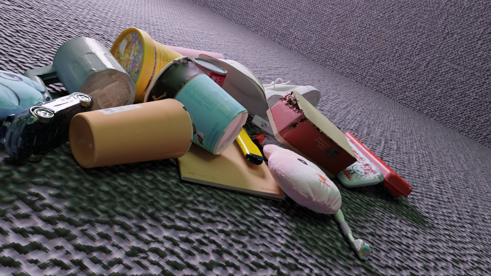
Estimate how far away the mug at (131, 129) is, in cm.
41.2
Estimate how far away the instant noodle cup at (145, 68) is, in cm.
57.9
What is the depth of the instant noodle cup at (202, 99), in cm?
50.8
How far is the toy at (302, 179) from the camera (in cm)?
51.9
